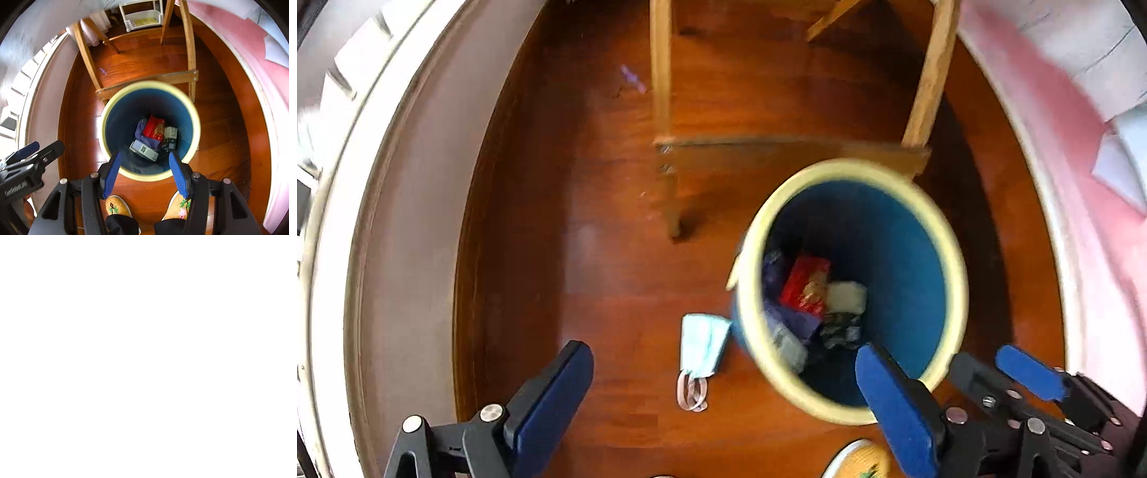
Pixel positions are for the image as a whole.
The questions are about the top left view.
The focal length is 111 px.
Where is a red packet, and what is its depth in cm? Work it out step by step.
Pixel: (154, 128)
Opposite edges: (151, 138), (158, 118)
Apparent size = √((158 - 151)² + (138 - 118)²) = 21 px
Actual size ≈ 8.5 cm
Depth = focal length · actual size / apparent size = 111 · 8.5 / 21 = 44.9 cm
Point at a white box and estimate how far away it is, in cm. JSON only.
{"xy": [144, 151], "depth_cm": 41.3}
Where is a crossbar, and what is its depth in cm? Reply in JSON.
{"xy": [171, 78], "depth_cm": 38.1}
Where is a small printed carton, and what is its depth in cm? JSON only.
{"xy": [169, 138], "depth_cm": 39.4}
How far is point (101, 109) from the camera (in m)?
0.569
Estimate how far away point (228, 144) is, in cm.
42.2
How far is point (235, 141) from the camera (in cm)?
41.8
